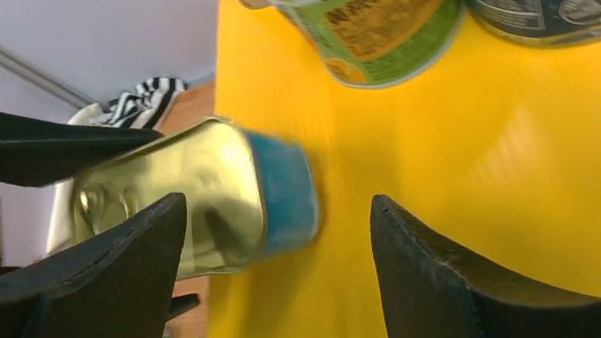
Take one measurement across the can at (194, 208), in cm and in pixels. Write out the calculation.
Physical size: about 5.5 cm
Edge pixels: (167, 137), (218, 272)
Apparent size = sqrt((218 - 167)^2 + (272 - 137)^2) = 144 px
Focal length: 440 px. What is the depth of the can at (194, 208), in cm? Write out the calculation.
Depth = focal length * physical size / apparent size = 440 * 5.5 / 144 = 16.8 cm
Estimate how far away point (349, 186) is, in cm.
19.1
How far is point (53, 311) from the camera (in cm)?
6.9
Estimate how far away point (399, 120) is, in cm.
19.2
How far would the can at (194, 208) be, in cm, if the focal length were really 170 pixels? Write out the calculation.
Depth = focal length * physical size / apparent size = 170 * 5.5 / 144 = 6.5 cm
